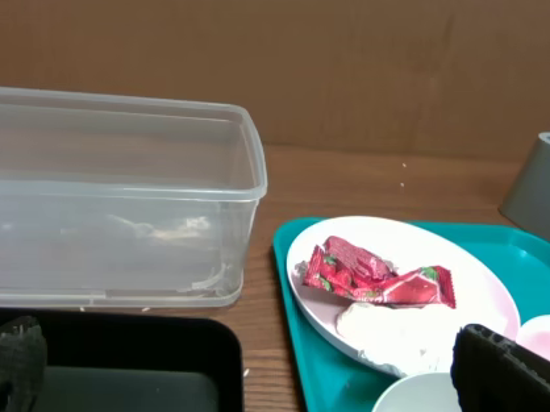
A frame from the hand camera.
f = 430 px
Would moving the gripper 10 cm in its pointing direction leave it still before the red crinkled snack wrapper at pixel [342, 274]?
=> Yes
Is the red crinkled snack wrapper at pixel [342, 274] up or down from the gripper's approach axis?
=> down
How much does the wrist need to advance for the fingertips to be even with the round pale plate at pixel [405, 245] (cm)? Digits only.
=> 28.0
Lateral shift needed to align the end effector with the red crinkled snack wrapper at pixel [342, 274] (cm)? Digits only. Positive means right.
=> 6.9
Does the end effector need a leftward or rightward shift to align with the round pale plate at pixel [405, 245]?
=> right
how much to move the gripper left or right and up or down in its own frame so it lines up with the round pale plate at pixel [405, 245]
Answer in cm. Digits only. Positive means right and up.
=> [15.1, -16.1]
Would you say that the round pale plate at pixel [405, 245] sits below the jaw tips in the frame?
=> No
